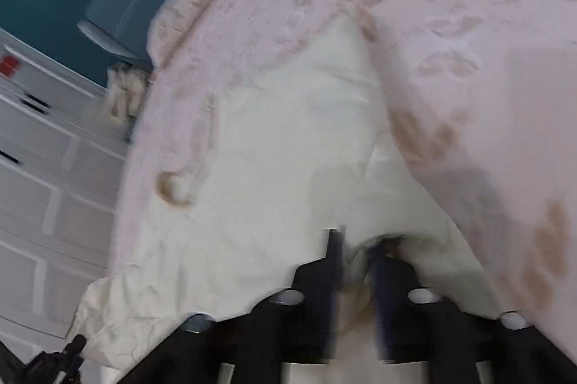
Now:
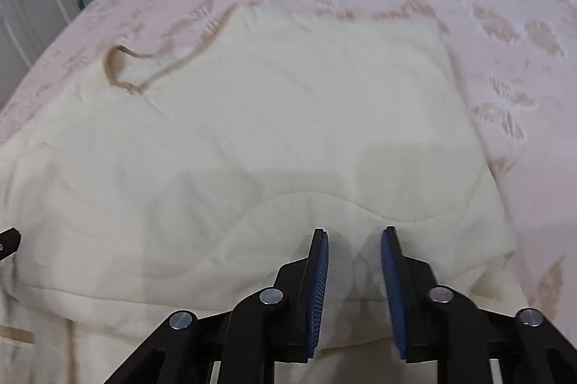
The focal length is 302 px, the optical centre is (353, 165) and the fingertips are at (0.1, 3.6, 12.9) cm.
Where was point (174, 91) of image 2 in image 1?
[209, 191]
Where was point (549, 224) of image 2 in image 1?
[532, 158]
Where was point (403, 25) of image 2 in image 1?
[319, 40]
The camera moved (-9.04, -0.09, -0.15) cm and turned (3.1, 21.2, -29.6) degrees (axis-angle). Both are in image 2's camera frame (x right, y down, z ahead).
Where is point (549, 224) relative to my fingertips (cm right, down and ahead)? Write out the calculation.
In image 1: (532, 158)
Lens distortion: too large to triangulate
Estimated depth ~ 14.9 cm
Right of the camera ~ 11.6 cm
Down from the camera ~ 3.5 cm
From the fingertips = (right, down, depth) - fingertips = (11.6, 3.5, 14.9) - (0.1, 3.6, 12.9) = (11.5, -0.1, 2.0) cm
Between the fingers? no
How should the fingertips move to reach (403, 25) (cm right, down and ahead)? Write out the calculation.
In image 1: (319, 40)
Lens distortion: noticeable, but triangulation still works here
With the camera's turn undone = (319, 40) rotated by (-3.1, -21.2, 29.6) degrees = (273, 20)
Parallax in x = 273 - 403 = -130 px
Pixels from centre = 273 - 353 = -80 px
Depth = (focal length * move right - pixels from centre * move ahead) / parallax = (302 * (-9.04) - (-80) * (-0.15)) / (-130) = (-2730.08 - 12) / (-130) = -2742.08 / (-130) = 21.1 cm
Right of the camera ~ 3.8 cm
Down from the camera ~ -10.7 cm
From the fingertips = (right, down, depth) - fingertips = (3.8, -10.7, 21.1) - (0.1, 3.6, 12.9) = (3.7, -14.3, 8.2) cm
Between the fingers? no
